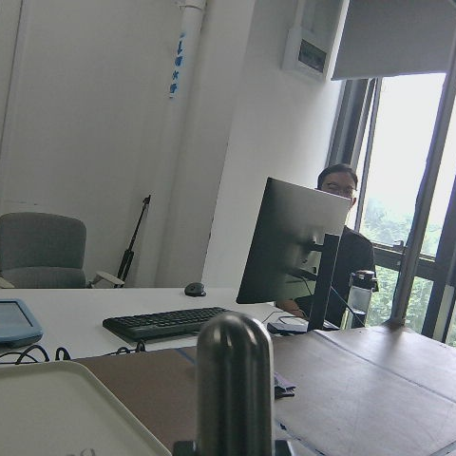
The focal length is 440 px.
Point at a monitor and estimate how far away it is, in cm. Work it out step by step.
Pixel: (293, 254)
Edges: (282, 299), (310, 189)
Size in pixels = √((310 − 282)² + (299 − 189)²) = 114 px
Actual size ≈ 31.1 cm
Distance = focal length × actual size ÷ size in pixels = 440 × 31.1 ÷ 114 = 120.0 cm
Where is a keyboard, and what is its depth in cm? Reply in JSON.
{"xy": [145, 327], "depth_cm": 110.7}
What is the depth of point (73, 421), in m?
0.510
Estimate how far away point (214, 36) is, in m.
2.512
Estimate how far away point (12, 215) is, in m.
1.956
